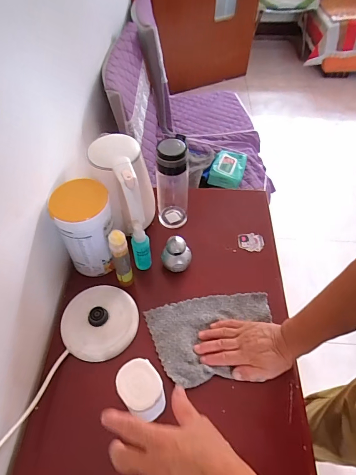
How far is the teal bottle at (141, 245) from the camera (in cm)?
66.2
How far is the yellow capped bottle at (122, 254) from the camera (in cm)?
61.3
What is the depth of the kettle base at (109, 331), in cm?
61.2
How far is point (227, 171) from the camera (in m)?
1.248
